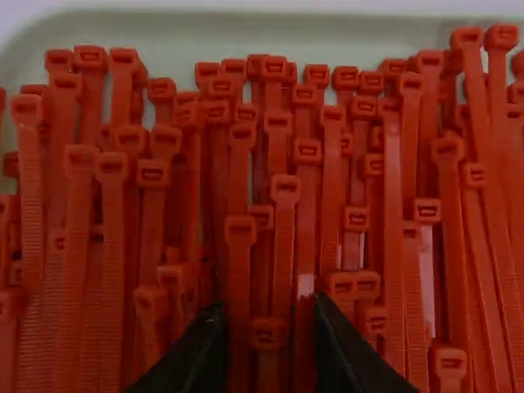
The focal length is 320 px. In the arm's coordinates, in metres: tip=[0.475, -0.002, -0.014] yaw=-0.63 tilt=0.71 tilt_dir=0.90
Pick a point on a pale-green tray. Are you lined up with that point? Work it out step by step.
Pale-green tray: pixel (164, 37)
Where the gripper would land if lowered straight down: (270, 315)
Gap right in the picture ~ -0.038 m
Gap up in the picture ~ 0.098 m
Picture right, in the arm's axes = (cos(yaw), sin(yaw)) = (cos(-0.63), sin(-0.63)) = (0.808, -0.589)
Picture up, in the arm's axes = (-sin(yaw), cos(yaw)) = (0.589, 0.808)
Move = gap right * picture right + gap up * picture up = -0.038 * (0.808, -0.589) + 0.098 * (0.589, 0.808) = (0.027, 0.102) m
New position = tip + move = (0.475, -0.002) + (0.027, 0.102) = (0.502, 0.100) m
Length of the move = sqrt(0.027**2 + 0.102**2) = 0.106 m
Lined up (within 0.02 m)? 0.106 >= 0.02, so no
